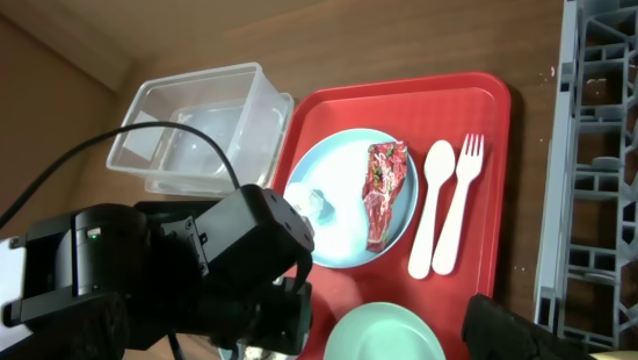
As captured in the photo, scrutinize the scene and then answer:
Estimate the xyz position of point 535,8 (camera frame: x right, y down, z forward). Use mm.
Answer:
(264, -210, 472)

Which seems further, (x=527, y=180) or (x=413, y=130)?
(x=413, y=130)

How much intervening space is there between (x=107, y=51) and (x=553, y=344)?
1.132 m

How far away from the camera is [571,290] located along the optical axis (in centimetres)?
34.5

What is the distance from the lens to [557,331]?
0.310m

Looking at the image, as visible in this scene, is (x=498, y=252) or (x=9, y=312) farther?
(x=498, y=252)

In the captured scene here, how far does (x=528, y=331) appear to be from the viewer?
0.075m

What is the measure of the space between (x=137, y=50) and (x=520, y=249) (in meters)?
0.991

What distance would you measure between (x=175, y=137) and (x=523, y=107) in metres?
0.603

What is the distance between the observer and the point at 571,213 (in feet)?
1.143

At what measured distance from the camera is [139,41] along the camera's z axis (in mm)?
927

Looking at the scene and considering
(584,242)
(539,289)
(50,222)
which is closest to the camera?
(50,222)

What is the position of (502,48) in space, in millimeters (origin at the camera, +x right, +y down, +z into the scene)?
(225, -162, 473)

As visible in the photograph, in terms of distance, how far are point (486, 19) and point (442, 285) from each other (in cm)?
34.7

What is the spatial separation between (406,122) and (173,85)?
0.426 m

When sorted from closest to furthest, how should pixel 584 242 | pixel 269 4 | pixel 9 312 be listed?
pixel 9 312, pixel 584 242, pixel 269 4

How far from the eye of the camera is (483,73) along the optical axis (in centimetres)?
45.0

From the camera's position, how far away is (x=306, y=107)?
58.4cm

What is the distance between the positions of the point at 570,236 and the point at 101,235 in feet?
1.265

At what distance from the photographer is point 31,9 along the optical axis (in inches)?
32.86

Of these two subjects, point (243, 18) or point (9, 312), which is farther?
point (243, 18)

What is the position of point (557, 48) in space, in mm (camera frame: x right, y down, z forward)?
(270, -150, 440)

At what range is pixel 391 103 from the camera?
517 millimetres
